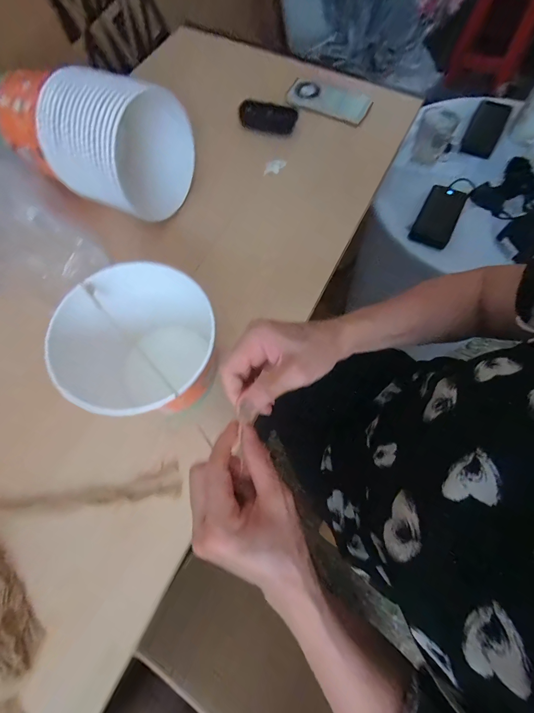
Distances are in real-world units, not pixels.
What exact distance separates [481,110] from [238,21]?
1.043 meters

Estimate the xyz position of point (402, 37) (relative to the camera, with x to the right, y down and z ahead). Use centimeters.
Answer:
(46.3, -109.0, 103.6)

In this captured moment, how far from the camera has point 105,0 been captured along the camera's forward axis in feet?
2.028

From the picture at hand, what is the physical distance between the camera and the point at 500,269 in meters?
0.349

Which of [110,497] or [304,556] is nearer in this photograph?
[304,556]

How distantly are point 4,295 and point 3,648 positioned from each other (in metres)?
0.437

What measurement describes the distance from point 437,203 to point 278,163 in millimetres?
350

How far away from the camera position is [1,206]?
44.2 cm

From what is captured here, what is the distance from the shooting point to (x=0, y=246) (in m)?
0.447

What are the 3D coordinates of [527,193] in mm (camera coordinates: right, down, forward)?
(545, -341, 634)

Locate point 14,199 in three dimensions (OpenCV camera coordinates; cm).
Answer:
(-37.5, -23.3, 44.9)

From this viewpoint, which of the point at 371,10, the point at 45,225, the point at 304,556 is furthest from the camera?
the point at 371,10

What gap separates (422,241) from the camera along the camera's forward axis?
605mm

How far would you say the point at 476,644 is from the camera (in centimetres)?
18.7

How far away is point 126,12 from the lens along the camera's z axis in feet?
2.173

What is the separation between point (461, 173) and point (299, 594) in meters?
0.840

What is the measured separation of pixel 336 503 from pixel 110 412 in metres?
0.354

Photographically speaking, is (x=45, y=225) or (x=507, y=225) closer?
(x=45, y=225)

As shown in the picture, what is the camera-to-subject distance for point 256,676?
1.812ft

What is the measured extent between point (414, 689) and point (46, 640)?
0.376 meters

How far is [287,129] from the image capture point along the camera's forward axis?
0.595 metres

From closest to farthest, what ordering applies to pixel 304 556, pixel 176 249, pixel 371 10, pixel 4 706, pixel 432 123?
1. pixel 304 556
2. pixel 4 706
3. pixel 176 249
4. pixel 432 123
5. pixel 371 10

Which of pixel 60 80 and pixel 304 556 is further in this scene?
pixel 60 80
